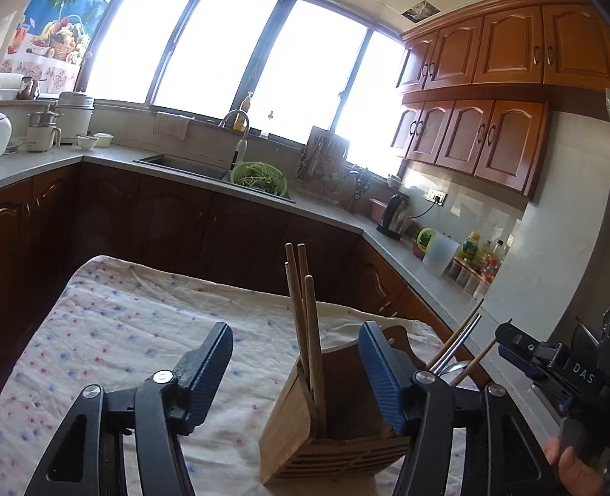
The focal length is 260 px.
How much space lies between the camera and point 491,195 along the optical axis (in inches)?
44.27

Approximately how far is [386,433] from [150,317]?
1.126 ft

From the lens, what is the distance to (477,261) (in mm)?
1094

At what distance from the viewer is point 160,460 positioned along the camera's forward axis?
0.129 ft

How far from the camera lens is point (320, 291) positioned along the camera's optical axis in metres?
1.37

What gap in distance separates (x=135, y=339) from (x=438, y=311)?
0.75 metres

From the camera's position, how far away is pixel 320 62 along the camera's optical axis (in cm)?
155.3

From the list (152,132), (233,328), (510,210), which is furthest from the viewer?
(152,132)

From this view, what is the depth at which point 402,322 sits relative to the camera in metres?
0.57

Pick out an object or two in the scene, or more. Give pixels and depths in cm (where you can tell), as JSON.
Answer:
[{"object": "sink", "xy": [178, 164]}, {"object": "floral tablecloth", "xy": [135, 320], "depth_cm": 31.3}]

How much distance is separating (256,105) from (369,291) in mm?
1336

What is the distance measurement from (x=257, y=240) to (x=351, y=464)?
107.4 cm

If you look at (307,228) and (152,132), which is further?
(152,132)

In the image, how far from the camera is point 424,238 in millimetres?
1047

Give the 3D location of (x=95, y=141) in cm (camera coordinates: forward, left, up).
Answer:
(94.2, 105.6, 56.5)

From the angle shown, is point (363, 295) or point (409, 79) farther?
point (409, 79)

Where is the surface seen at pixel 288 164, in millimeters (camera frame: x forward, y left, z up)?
(1604, 100, 524)

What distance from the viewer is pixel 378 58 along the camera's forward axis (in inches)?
62.51
